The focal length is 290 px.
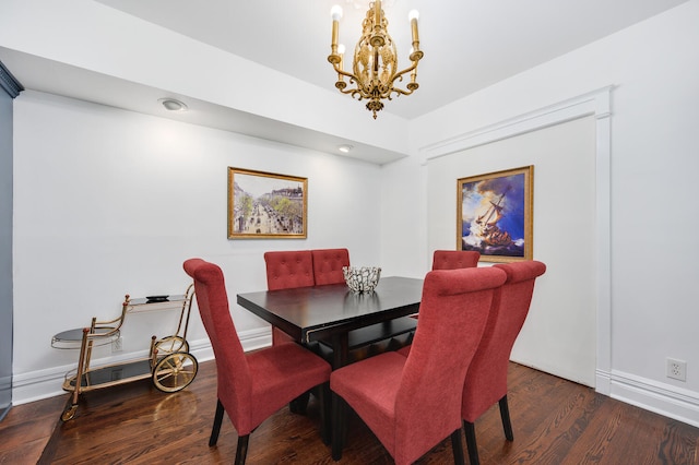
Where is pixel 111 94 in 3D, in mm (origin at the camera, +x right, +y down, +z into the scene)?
(-1837, -1068, 2229)

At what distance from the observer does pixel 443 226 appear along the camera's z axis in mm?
3486

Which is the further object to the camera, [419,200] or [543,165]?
[419,200]

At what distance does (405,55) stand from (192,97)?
183 centimetres

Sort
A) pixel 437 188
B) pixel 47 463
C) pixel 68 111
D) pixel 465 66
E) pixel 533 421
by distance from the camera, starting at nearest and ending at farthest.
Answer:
pixel 47 463
pixel 533 421
pixel 68 111
pixel 465 66
pixel 437 188

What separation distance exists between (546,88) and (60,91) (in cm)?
401

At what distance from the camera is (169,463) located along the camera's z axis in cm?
151

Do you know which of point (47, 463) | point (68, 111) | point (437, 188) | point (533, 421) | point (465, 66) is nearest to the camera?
point (47, 463)

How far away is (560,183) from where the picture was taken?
99.7 inches

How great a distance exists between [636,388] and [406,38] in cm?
314

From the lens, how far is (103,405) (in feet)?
6.63

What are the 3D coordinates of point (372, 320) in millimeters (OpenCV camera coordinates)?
(133, 498, 1633)

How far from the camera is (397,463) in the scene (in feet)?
3.85

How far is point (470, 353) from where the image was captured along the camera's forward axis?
1.22m

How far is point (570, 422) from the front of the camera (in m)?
1.85

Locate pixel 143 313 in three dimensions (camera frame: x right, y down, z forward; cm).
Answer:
(-181, 72, 254)

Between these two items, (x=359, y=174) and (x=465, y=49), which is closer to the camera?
(x=465, y=49)

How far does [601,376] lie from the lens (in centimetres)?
223

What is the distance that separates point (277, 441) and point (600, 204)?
2850 millimetres

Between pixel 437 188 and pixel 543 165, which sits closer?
pixel 543 165

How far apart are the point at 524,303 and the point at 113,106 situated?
11.1ft

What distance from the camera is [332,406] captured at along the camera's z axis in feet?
5.10

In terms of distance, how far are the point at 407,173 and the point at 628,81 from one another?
7.33 ft
